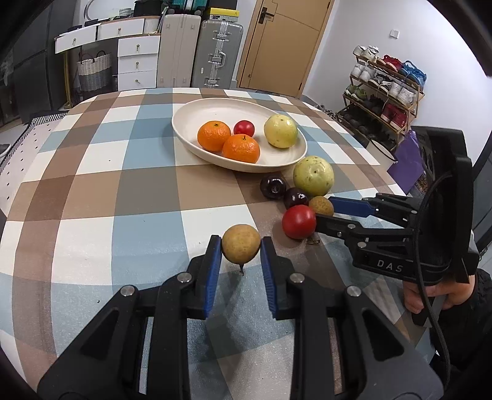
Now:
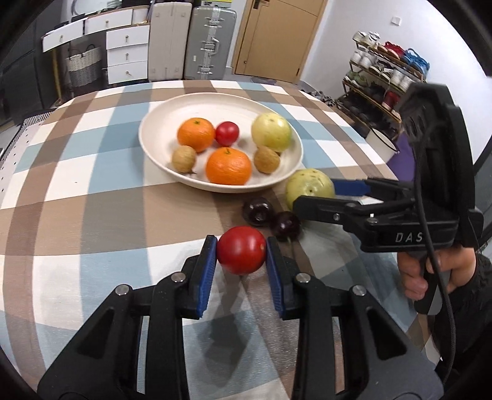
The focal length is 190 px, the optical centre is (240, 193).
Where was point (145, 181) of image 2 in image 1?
[177, 162]
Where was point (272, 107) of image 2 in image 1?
[280, 113]
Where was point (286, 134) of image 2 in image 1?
[294, 132]
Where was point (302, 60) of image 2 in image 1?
[305, 75]
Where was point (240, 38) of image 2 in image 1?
[246, 52]
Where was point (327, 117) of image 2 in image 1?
[327, 125]
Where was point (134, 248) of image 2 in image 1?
[168, 211]
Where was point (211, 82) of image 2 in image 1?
[224, 91]
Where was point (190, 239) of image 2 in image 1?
[217, 205]
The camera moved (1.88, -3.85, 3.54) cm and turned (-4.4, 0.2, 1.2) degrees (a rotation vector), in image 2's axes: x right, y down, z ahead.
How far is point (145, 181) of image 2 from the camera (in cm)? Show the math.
Same point in image 1: (177, 162)
Lens distortion: too large to triangulate
Depth: about 17.3 cm
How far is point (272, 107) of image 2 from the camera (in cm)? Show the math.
Same point in image 1: (280, 113)
Lens distortion: too large to triangulate
Depth: about 34.6 cm
